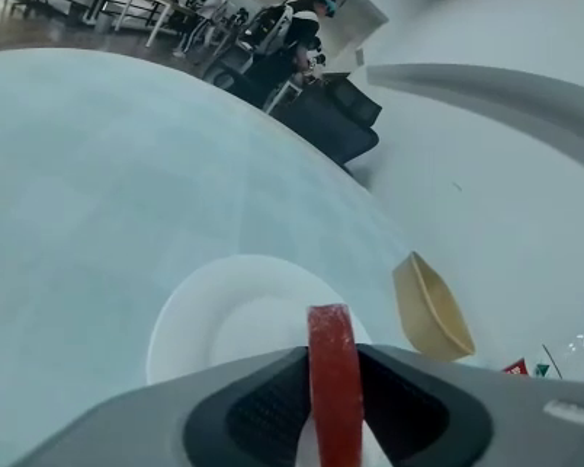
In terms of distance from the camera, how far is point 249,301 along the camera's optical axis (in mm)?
130

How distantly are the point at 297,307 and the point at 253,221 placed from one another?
0.088 metres

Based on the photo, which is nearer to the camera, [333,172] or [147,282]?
[147,282]

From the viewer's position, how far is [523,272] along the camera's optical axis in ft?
1.323

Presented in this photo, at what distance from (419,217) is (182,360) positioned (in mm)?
977

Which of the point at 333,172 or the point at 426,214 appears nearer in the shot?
the point at 333,172

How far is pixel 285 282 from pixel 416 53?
2.080 metres

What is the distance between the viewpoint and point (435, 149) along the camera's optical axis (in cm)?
93.8

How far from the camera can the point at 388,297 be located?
10.21 inches

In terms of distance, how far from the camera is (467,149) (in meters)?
0.758

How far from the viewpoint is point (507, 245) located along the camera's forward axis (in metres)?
0.475

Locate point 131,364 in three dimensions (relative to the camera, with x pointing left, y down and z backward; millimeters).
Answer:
(70, 54, -76)

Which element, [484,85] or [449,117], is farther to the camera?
[449,117]

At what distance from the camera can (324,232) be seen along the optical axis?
0.897 ft

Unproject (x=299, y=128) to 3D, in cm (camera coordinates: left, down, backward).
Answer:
(-3.6, -59.5, -118.7)

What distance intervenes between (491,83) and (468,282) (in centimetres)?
96.0

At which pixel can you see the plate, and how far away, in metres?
[196,325], 0.098 metres

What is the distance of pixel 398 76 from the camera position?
165.7 cm
